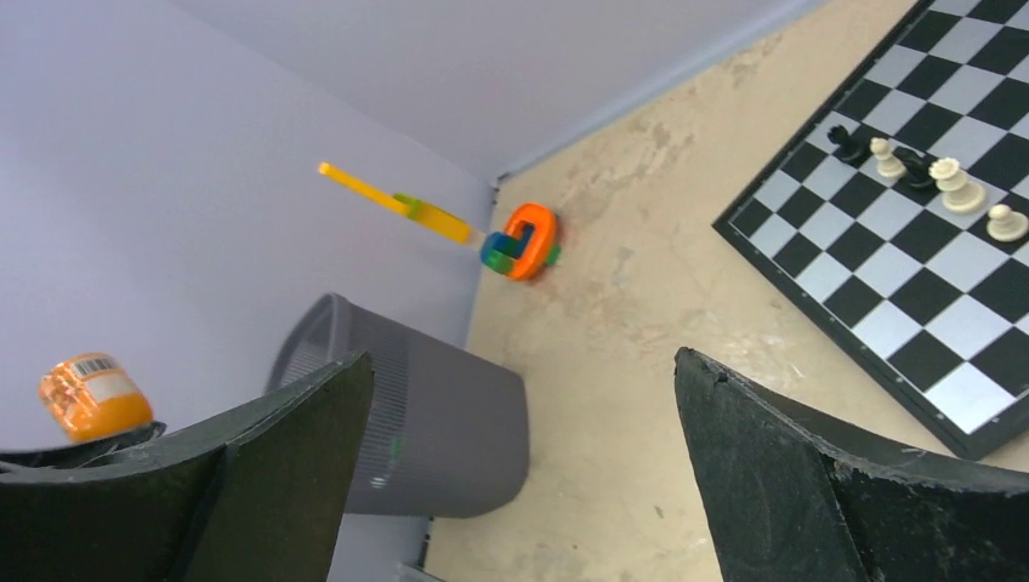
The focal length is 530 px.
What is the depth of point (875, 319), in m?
0.415
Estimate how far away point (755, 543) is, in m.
0.100
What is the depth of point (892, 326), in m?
0.404
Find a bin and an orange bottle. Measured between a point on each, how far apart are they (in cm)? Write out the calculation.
Bin: pixel (425, 424), depth ≈ 61.1 cm
Orange bottle: pixel (95, 395), depth ≈ 33.7 cm
Gap in the image plane ≈ 18.3 cm
Depth gap = 61.1 − 33.7 = 27.4 cm
Total distance = √(gap in the image plane² + depth gap²) = √(18.3² + 27.4²) = 32.9 cm
